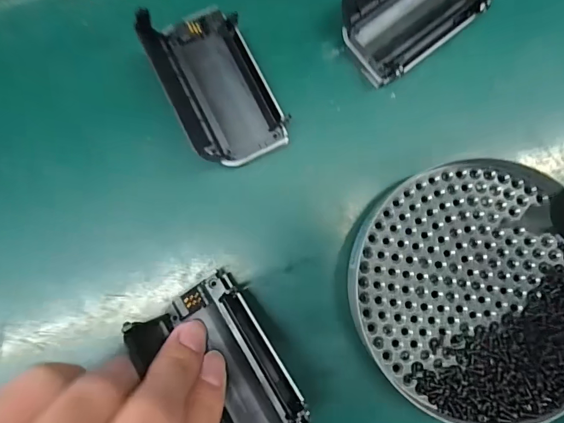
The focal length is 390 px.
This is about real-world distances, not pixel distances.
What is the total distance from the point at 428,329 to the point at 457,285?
24mm

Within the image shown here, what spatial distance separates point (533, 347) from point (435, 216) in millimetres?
70

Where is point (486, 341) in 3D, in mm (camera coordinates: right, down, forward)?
(91, 58, 173)

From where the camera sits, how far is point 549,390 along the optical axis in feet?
0.55

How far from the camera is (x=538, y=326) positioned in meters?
0.17

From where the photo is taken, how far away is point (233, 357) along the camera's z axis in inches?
6.66

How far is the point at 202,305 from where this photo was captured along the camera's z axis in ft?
0.57

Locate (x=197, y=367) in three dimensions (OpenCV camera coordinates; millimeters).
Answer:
(-34, 63, 159)

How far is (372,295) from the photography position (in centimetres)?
17.6

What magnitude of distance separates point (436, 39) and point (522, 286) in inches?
5.01

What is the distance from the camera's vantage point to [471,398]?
0.551ft

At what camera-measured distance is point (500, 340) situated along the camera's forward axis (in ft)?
0.56

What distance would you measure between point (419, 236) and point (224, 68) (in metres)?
0.12

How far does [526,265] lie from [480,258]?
0.86 inches

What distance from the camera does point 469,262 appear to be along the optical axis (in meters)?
0.18

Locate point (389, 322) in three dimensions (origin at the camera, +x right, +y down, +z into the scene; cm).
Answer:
(4.8, 4.9, 17.4)

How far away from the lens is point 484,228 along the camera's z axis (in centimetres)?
17.9

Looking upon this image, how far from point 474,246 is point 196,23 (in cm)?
16.8
